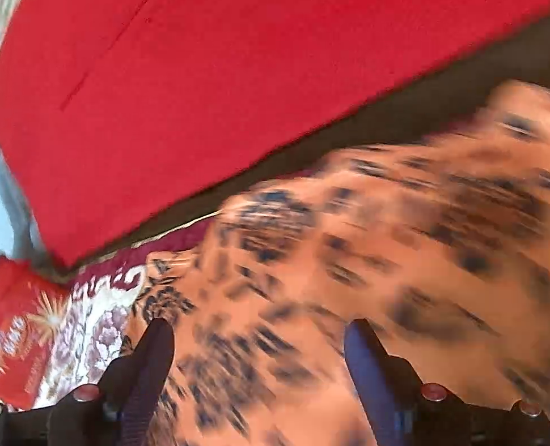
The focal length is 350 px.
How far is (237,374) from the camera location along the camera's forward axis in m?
0.215

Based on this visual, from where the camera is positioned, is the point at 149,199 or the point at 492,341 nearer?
the point at 492,341

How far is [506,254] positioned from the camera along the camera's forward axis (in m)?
0.153

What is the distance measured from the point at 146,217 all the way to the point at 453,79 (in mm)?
487

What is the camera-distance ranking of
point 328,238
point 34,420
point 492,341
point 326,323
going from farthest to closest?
point 328,238 → point 326,323 → point 492,341 → point 34,420

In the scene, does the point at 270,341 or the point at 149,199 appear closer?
the point at 270,341

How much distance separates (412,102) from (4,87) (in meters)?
0.832

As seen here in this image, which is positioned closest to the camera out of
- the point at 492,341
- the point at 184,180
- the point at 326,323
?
the point at 492,341

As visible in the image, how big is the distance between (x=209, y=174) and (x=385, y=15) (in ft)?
0.974

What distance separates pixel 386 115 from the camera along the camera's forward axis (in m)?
0.323

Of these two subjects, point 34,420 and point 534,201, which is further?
point 534,201

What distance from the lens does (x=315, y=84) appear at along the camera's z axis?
341mm

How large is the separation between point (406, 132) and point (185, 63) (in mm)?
274

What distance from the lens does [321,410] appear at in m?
0.164

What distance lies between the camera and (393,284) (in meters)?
0.186

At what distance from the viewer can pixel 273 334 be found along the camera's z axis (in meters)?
0.217

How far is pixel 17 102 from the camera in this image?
0.582 m

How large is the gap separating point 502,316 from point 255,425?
0.150 meters

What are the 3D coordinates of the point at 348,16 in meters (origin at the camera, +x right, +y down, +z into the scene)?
(0.074, -0.200, 0.290)

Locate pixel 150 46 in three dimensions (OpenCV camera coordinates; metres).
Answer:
(-0.162, -0.237, 0.400)

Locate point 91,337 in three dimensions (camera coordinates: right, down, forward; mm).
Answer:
(-295, 186, 484)

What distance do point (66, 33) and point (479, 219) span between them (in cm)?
62.3

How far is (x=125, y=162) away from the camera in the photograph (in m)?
0.516
